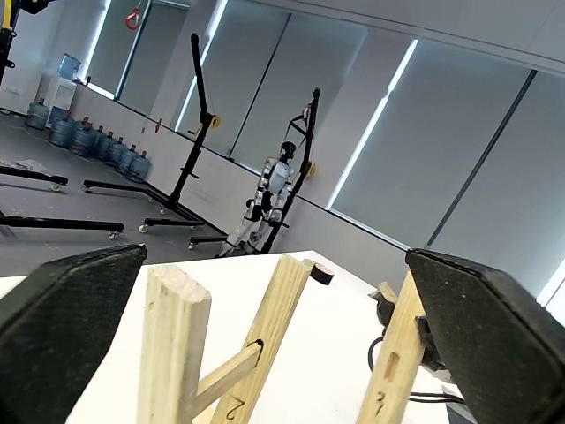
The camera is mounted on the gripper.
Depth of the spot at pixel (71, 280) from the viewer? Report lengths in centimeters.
Close to 6.4 cm.

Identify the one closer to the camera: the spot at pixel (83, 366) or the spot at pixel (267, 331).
The closer one is the spot at pixel (83, 366).

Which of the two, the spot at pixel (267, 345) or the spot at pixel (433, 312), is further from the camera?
The spot at pixel (267, 345) is more distant.

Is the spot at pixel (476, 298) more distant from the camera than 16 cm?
No.

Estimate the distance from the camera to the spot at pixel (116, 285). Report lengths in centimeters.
Around 8.1 cm.

